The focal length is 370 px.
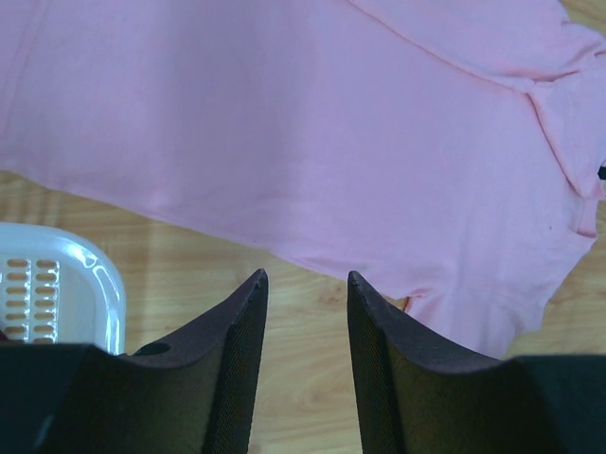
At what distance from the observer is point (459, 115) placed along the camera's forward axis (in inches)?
14.04

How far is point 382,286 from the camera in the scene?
0.368m

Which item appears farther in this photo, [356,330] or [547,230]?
[547,230]

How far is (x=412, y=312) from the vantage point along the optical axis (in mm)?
393

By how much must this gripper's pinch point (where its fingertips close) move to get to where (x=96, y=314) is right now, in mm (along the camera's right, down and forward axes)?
(-100, 20, 24)

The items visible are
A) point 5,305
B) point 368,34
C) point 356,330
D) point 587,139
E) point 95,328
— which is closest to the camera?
point 356,330

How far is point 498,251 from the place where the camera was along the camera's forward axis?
0.422m

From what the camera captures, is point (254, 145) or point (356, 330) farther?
point (254, 145)

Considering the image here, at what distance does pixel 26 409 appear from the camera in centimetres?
3.0

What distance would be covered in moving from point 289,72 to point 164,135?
106mm

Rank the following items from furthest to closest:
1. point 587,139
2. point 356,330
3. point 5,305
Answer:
point 587,139 > point 5,305 > point 356,330

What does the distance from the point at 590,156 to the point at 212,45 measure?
1.480 ft

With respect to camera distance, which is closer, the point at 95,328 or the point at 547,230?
the point at 95,328

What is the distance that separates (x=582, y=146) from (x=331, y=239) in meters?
0.336

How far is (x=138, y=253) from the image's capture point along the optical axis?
10.76 inches

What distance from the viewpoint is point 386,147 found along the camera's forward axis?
1.096 feet

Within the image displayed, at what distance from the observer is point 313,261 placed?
0.332 meters

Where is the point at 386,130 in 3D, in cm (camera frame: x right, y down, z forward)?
(6.9, -8.9, 33.0)

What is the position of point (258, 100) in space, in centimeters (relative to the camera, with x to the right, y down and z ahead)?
(-3.9, -9.9, 28.1)

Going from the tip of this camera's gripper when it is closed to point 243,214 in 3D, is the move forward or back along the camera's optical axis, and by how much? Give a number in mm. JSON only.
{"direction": "forward", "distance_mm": 149}

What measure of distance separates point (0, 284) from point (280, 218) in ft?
0.646

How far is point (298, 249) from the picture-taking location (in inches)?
12.75

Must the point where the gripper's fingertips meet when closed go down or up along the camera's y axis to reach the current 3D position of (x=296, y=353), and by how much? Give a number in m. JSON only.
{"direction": "down", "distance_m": 0.096}

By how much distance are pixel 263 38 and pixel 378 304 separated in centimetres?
23.9

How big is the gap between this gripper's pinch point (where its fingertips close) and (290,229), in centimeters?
16.9

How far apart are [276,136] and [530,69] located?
28.5 centimetres

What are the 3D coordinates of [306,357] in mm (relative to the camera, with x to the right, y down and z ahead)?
(-3, 122, 354)
